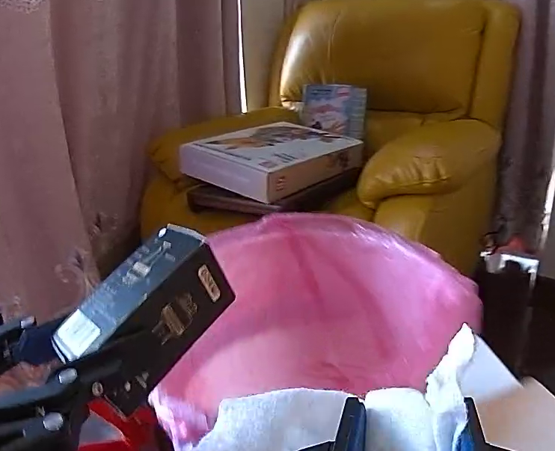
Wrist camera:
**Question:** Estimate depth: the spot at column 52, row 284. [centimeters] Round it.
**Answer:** 110 centimeters

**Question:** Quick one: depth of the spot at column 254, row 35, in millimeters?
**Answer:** 1627 millimeters

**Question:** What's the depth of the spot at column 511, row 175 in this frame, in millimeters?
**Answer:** 1518 millimeters

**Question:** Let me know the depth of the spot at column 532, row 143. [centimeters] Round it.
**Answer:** 144 centimeters

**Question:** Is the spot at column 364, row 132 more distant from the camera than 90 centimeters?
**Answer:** yes

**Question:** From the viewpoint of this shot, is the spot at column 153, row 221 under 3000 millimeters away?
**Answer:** yes

